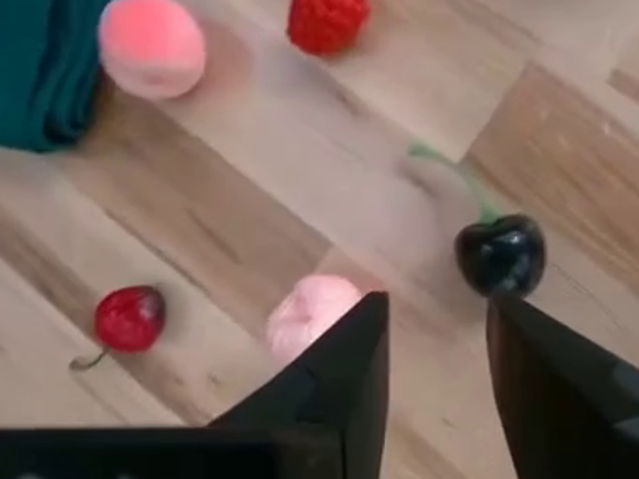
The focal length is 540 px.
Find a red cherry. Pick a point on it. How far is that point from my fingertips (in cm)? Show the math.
Where the fingertips would meet: pixel (446, 312), depth ≈ 10.9 cm
Red cherry: pixel (129, 317), depth ≈ 18.1 cm
Forward = object depth - fingertip depth = 18.1 - 10.9 = 7.2 cm
Right of the fingertips ≈ -9.9 cm
Down from the fingertips ≈ 1.4 cm
Distance = sqrt(forward^2 + right^2 + down^2) = sqrt(7.2^2 + (-9.9)^2 + 1.4^2) = 12.3 cm
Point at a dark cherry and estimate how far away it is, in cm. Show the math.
Location: (500, 255)
Edges: (457, 255), (546, 255)
Size in pixels = 546 - 457 = 89 px
Real size ≈ 2.5 cm
Distance = focal length * real size / size in pixels = 540 * 2.5 / 89 = 15.2 cm
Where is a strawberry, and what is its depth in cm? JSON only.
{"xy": [328, 5], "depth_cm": 15.5}
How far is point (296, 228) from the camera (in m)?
0.182
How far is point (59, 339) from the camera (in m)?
0.208
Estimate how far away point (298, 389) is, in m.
0.066
